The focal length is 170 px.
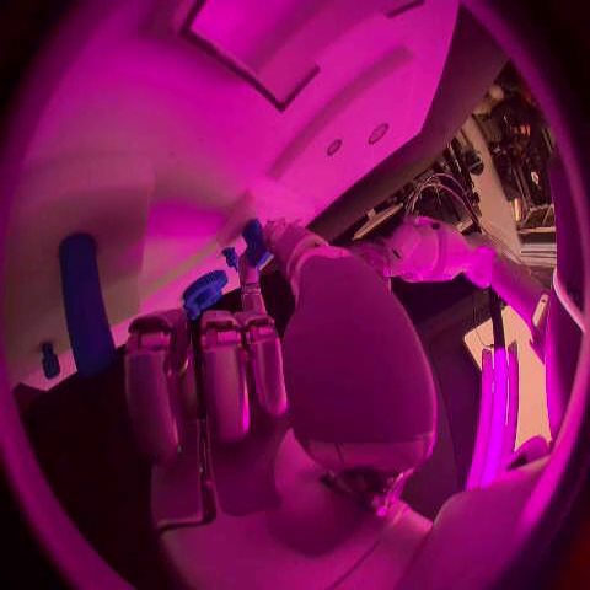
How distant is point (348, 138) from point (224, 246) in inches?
5.20

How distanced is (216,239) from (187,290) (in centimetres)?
7.8

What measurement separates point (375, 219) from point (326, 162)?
61.74 inches

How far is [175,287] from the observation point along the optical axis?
0.145 m

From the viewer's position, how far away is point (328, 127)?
7.9 centimetres

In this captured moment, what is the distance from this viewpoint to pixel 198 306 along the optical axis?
192 mm

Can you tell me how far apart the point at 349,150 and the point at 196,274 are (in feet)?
0.579

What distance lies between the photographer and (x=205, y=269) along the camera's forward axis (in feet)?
0.541

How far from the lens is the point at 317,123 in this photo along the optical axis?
7.8 centimetres

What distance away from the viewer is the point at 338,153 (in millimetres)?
112

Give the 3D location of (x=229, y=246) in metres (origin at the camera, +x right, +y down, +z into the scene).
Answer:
(-0.061, -0.039, 0.157)

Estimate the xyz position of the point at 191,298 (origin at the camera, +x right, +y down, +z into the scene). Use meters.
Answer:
(-0.115, 0.003, 0.173)

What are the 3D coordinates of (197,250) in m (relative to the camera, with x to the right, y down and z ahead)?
(-0.077, -0.030, 0.122)

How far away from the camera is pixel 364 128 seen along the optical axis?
93 millimetres

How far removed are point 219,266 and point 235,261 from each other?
36 mm

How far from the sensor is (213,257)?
0.155m

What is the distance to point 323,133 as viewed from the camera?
0.083m
